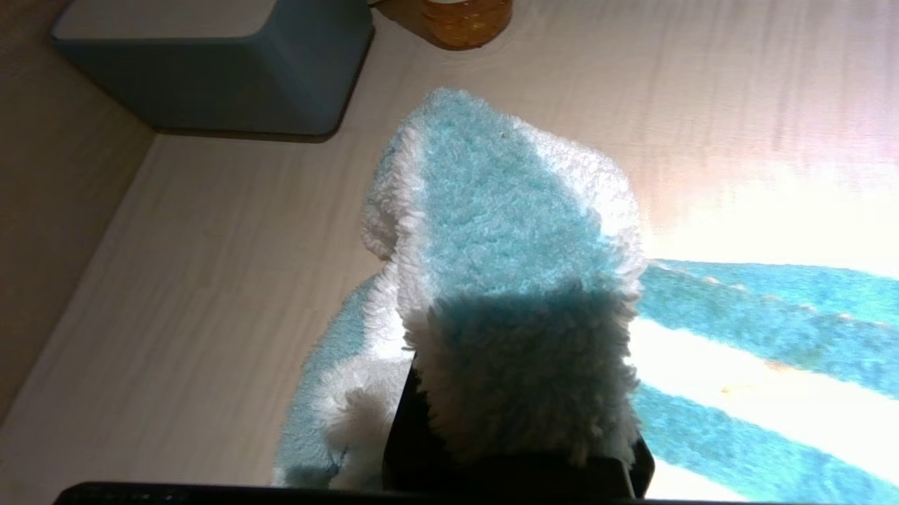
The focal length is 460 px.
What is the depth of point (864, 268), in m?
0.22
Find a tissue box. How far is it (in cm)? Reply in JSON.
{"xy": [211, 64], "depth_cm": 25.7}
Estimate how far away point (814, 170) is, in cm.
24.1
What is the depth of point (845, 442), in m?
0.19
